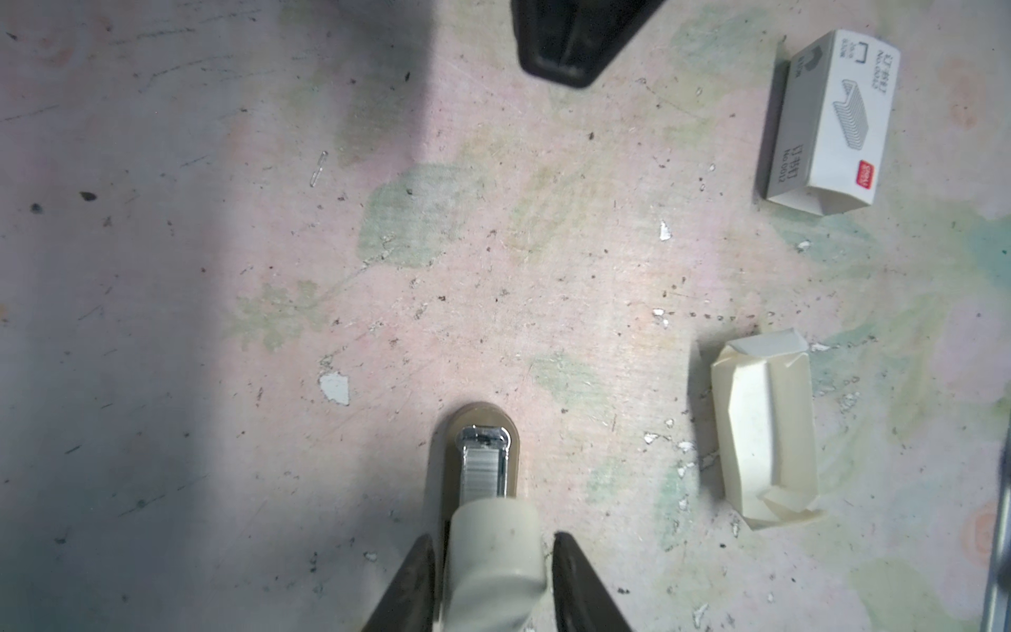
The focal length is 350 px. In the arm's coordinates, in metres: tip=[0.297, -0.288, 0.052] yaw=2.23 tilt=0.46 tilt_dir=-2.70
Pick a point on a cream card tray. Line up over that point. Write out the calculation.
Cream card tray: pixel (762, 437)
Where the gripper would land: (489, 550)
Offset right in the image ~ 0.110 m
Offset up in the image ~ 0.016 m
Image right, in the arm's axes = (cos(yaw), sin(yaw)) = (cos(2.23), sin(2.23)) = (-0.612, 0.790)
Image up, in the arm's axes = (-sin(yaw), cos(yaw)) = (-0.790, -0.612)
Move = offset right * image right + offset up * image up = 0.110 * (-0.612, 0.790) + 0.016 * (-0.790, -0.612) = (-0.080, 0.077) m
Goal = tip + move = (0.297, -0.288) + (-0.080, 0.077) = (0.217, -0.211) m
Distance to move = sqrt((-0.080)**2 + 0.077**2) = 0.111 m
Already lined up (within 0.02 m)? 0.111 >= 0.02, so no
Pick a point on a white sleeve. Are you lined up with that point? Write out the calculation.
White sleeve: pixel (825, 109)
Where the gripper would land: (489, 550)
Offset right in the image ~ 0.126 m
Offset up in the image ~ 0.130 m
Image right, in the arm's axes = (cos(yaw), sin(yaw)) = (cos(2.23), sin(2.23)) = (-0.612, 0.790)
Image up, in the arm's axes = (-sin(yaw), cos(yaw)) = (-0.790, -0.612)
Move = offset right * image right + offset up * image up = 0.126 * (-0.612, 0.790) + 0.130 * (-0.790, -0.612) = (-0.180, 0.020) m
Goal = tip + move = (0.297, -0.288) + (-0.180, 0.020) = (0.117, -0.268) m
Distance to move = sqrt((-0.180)**2 + 0.020**2) = 0.181 m
Lined up (within 0.02 m)? 0.181 >= 0.02, so no
